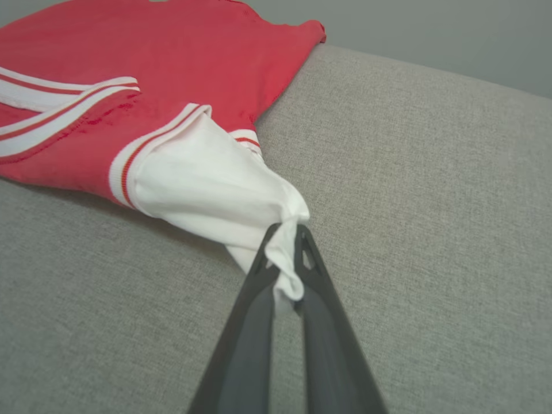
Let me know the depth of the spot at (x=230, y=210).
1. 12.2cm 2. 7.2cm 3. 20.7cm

1

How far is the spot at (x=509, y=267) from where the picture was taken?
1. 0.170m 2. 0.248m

1

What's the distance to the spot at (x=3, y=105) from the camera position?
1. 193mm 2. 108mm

1

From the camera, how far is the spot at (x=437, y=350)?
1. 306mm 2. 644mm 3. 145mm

3

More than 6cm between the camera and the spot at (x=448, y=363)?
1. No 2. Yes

2

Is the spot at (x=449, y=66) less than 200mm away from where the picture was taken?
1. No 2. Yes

1

